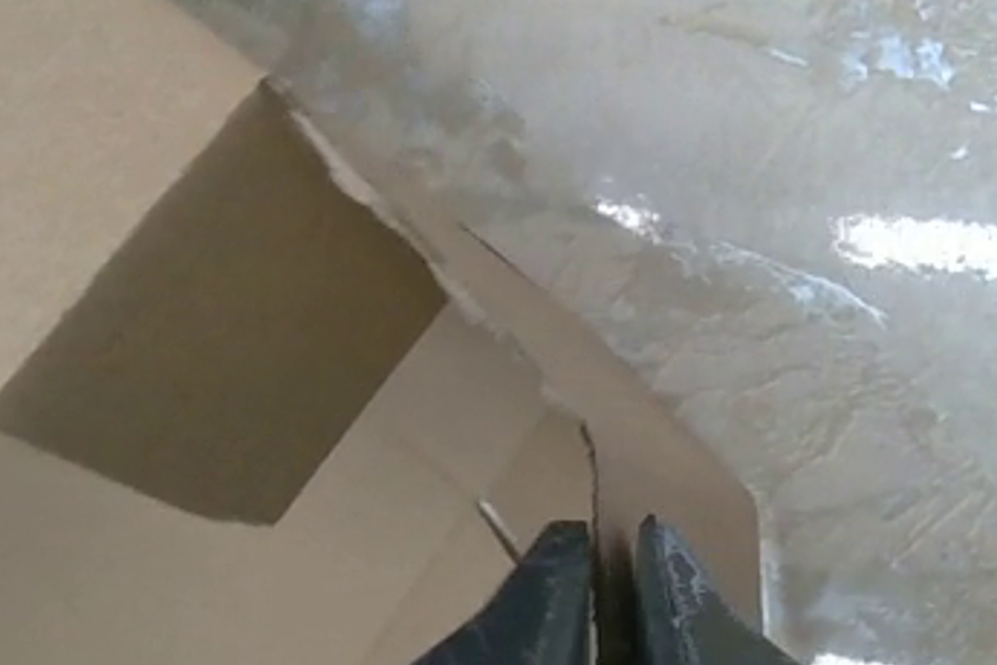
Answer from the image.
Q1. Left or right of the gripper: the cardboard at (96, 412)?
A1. left

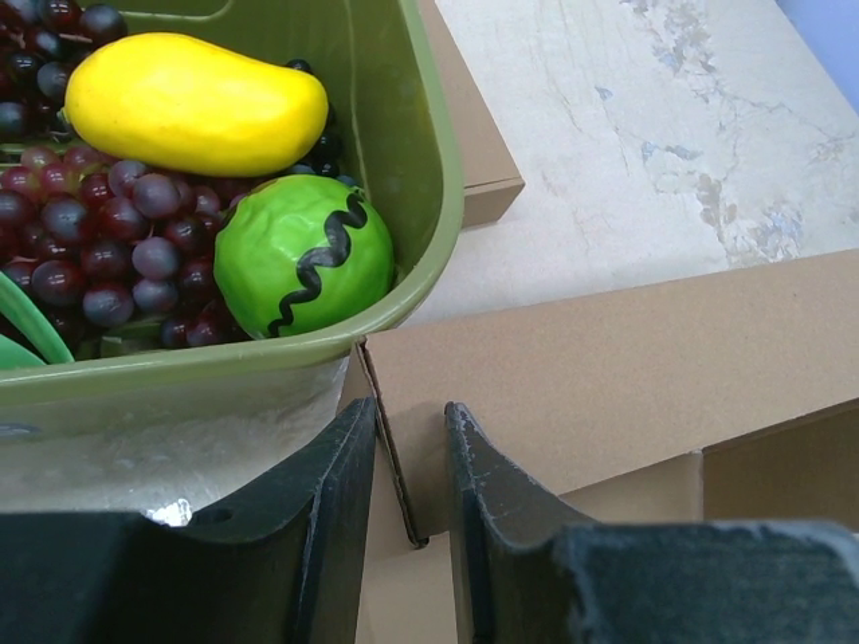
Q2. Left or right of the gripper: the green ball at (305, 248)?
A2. left

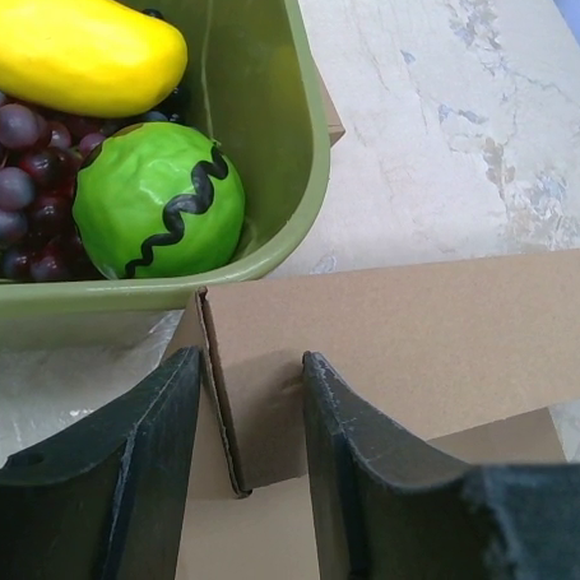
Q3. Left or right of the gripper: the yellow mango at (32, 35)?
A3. left

